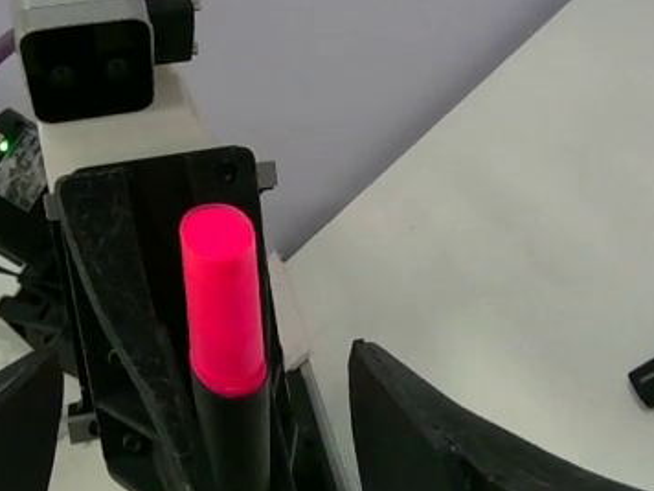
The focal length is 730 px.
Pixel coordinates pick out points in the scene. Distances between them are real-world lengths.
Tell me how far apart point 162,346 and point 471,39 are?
1.923ft

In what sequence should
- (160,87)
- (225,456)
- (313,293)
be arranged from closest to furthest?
(225,456)
(160,87)
(313,293)

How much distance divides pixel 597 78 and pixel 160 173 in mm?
455

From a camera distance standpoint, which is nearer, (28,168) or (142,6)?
(142,6)

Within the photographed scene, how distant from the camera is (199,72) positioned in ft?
2.195

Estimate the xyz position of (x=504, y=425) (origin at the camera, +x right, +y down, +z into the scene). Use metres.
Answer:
(0.104, 0.107, 0.444)

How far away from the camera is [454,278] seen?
556mm

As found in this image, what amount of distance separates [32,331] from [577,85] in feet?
1.486

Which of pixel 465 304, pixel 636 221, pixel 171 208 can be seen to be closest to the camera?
pixel 171 208

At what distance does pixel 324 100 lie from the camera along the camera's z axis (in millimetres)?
708

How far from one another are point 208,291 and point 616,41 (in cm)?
54.5

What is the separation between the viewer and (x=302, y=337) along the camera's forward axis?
0.629 metres

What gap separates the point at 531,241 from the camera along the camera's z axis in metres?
0.524

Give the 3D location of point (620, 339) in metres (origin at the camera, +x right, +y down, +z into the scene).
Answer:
(0.162, 0.053, 0.428)

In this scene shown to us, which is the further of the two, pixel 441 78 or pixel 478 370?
pixel 441 78

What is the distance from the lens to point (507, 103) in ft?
2.124

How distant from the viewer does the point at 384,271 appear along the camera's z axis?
0.621 metres

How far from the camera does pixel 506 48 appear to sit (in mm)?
722

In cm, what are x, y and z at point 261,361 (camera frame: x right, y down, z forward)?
(-1.4, 2.5, 15.4)

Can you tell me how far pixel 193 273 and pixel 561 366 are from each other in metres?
0.349

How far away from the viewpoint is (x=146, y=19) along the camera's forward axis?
221 mm

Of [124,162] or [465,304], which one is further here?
[465,304]

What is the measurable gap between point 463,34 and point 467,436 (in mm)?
658
